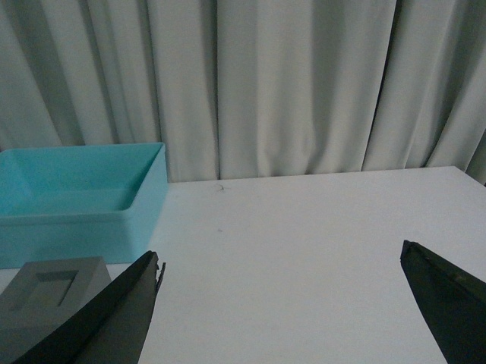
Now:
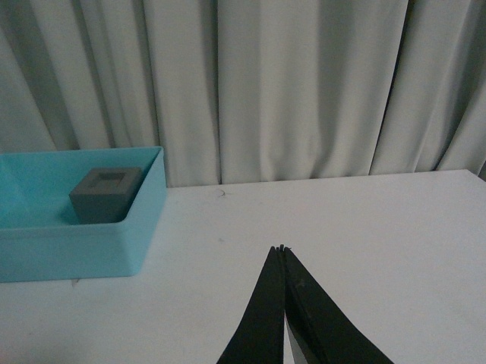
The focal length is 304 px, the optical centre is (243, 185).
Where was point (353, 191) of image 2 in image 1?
[346, 186]
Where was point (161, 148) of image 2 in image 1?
[163, 144]
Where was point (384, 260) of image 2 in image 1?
[373, 248]
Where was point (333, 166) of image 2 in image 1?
[327, 162]
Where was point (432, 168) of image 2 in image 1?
[422, 165]
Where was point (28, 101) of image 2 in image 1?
[37, 99]
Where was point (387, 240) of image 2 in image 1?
[377, 231]
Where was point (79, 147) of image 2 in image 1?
[84, 143]
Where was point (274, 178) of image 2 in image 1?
[271, 174]
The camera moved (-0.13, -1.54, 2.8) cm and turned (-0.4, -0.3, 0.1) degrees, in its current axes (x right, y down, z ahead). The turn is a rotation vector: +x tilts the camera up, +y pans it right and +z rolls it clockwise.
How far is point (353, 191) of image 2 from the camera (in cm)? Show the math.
In image 1: (346, 186)
Lens distortion: small
Without the rotation = (346, 186) rotated by (0.4, 0.3, -0.1) degrees = (348, 184)
Disparity in y = 184 - 191 = -7 px, too small to triangulate
Depth: about 60.4 cm
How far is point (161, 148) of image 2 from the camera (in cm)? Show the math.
In image 1: (163, 144)
Lens distortion: small
Without the rotation = (163, 144) rotated by (0.4, 0.3, -0.1) degrees = (165, 142)
Disparity in y = 142 - 148 = -6 px, too small to triangulate
Depth: about 55.6 cm
